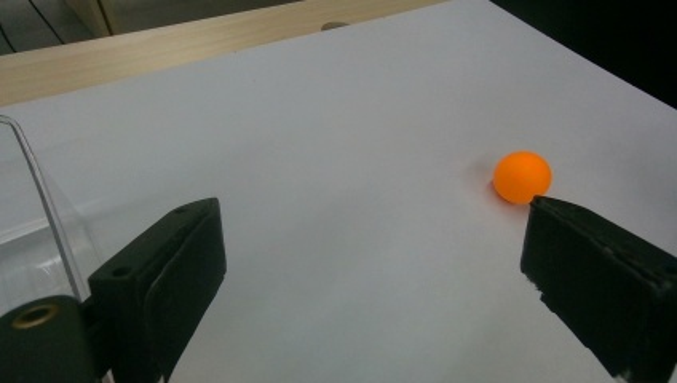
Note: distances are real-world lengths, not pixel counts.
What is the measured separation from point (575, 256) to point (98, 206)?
0.804ft

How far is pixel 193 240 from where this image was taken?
0.077 m

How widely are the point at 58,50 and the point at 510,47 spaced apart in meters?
0.496

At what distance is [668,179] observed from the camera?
0.326m

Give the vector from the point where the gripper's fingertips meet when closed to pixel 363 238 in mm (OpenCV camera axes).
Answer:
(7, 24, 119)

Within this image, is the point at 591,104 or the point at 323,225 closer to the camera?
the point at 323,225

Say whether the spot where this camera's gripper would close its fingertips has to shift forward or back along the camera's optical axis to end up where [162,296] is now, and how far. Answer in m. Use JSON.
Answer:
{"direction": "back", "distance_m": 0.047}

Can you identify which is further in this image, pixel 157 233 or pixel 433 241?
pixel 433 241

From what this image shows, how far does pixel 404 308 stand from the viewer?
0.680 ft

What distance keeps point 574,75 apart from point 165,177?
460 millimetres

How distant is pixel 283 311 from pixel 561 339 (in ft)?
0.561

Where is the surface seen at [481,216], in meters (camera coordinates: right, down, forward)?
(0.107, 0.018, 0.260)

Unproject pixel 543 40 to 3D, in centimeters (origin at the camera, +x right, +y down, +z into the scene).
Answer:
(27.3, -20.2, 45.8)

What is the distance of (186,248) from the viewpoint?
0.074 meters

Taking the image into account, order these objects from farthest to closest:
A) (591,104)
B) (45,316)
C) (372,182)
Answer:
(591,104), (372,182), (45,316)

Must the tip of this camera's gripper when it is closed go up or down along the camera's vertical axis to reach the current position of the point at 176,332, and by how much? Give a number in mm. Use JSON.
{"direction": "down", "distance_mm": 22}

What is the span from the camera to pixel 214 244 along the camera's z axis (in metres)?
0.084

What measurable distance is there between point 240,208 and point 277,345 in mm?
91

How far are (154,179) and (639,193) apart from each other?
0.400 metres

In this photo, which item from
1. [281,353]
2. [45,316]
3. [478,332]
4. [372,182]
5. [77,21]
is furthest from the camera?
[77,21]

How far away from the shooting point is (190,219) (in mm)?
79

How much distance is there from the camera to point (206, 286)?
0.268ft

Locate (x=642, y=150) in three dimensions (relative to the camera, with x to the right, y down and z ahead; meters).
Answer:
(0.307, -0.041, 0.347)

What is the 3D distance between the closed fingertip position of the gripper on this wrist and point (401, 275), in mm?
120

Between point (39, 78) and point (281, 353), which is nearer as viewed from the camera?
point (281, 353)

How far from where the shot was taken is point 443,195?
0.266m

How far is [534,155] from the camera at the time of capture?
25.3 cm
